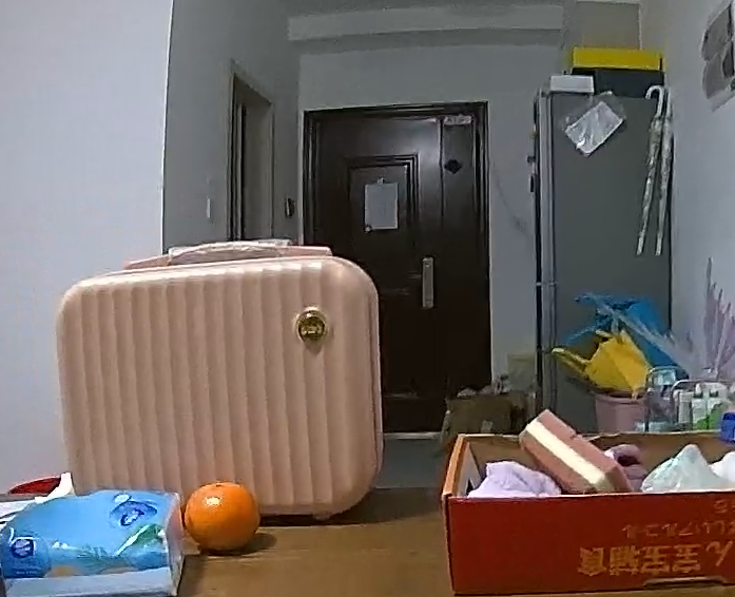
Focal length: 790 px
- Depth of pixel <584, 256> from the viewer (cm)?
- 319.9 cm or so.
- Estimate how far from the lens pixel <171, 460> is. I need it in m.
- About 0.706 m from the camera.
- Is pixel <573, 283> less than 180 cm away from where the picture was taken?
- no
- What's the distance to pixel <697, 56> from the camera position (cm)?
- Its depth is about 267.5 cm.
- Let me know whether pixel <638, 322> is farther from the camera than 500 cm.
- no
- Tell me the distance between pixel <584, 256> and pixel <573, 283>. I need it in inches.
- 4.8 in
